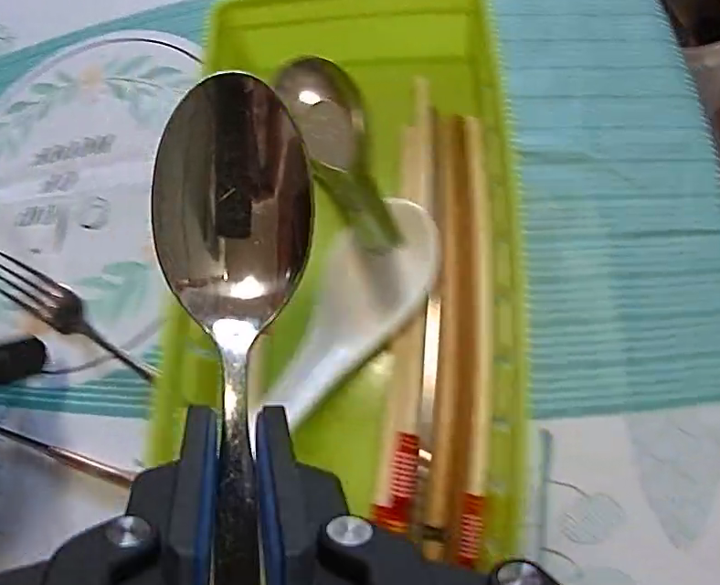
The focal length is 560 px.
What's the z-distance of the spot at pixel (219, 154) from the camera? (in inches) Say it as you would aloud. five inches
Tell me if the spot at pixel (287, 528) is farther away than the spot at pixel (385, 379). no
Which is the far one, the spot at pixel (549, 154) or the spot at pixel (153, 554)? the spot at pixel (549, 154)
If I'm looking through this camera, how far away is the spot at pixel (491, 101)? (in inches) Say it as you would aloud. eight inches
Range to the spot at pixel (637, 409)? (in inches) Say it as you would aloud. eight inches
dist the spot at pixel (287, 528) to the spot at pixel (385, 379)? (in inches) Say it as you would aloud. five inches
